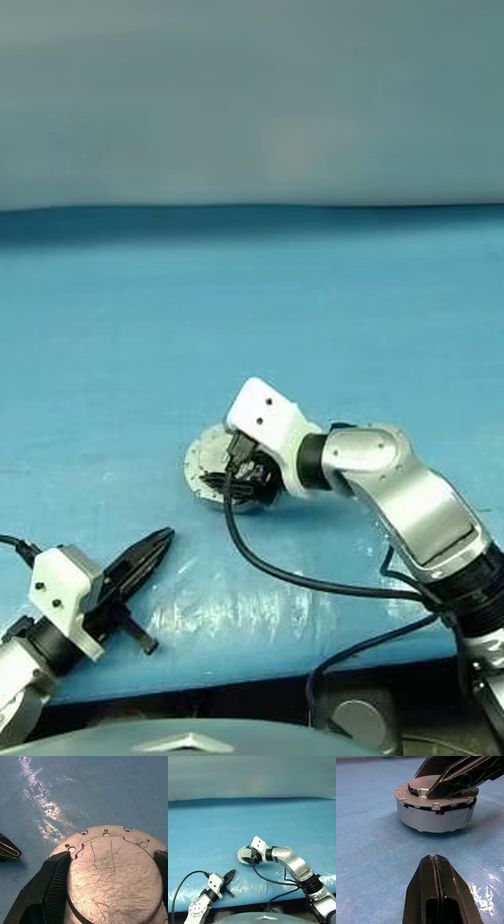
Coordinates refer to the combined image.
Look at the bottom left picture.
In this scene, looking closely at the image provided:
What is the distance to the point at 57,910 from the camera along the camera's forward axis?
7.5 cm

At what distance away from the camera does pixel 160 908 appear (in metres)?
0.08

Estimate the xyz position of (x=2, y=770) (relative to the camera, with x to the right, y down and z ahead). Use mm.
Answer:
(-123, -105, 241)

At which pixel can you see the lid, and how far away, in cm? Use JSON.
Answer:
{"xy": [114, 878], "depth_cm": 8.7}

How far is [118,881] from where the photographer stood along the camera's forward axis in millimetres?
85

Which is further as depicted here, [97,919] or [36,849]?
[36,849]

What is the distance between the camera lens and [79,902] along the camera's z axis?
8.1 centimetres

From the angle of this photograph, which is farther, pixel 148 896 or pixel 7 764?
pixel 7 764

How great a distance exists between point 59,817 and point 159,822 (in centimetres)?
11.2

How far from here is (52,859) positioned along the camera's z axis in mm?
89

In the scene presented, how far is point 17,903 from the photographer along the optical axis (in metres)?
0.06

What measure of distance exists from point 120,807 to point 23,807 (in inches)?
4.61

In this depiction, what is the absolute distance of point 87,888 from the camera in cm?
8.5

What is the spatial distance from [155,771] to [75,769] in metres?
0.12

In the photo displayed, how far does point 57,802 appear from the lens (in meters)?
0.19

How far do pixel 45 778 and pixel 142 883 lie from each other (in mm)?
196

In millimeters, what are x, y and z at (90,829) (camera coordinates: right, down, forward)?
(5, -8, 122)

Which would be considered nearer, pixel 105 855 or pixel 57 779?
pixel 105 855
